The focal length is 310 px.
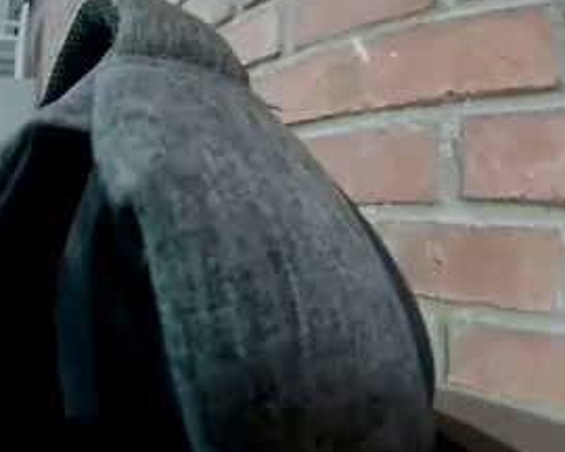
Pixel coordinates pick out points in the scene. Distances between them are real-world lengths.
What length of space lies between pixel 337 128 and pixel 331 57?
0.051m

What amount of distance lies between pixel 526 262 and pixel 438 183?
0.216 ft

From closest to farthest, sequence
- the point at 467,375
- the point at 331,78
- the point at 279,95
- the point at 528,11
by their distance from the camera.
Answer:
the point at 528,11
the point at 467,375
the point at 331,78
the point at 279,95

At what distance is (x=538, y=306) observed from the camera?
0.443 ft

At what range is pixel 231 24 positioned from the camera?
26.5cm

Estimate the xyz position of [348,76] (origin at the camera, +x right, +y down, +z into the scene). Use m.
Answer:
(0.042, -0.100, 0.194)

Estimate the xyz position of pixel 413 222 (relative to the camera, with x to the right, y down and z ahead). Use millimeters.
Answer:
(79, -2, 181)

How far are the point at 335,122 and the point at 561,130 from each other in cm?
13.7

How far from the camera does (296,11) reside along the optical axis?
0.704ft

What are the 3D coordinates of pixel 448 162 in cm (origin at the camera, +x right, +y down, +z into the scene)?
(9.3, -3.6, 16.0)

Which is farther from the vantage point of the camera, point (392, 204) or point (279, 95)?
point (279, 95)

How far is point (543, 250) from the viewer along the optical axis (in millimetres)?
131

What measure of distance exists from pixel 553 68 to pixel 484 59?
3.6 centimetres

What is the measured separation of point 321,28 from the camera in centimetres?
20.2

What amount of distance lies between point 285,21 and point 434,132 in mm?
149

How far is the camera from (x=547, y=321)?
13.2 cm

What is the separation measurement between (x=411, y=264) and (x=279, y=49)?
0.190 m

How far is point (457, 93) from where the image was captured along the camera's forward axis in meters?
0.150

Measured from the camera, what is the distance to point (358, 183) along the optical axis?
0.202 metres

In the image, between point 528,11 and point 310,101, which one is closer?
point 528,11

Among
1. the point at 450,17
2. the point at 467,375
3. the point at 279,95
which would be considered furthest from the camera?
the point at 279,95

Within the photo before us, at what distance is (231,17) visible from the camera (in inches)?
10.41

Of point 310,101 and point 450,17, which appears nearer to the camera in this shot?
point 450,17
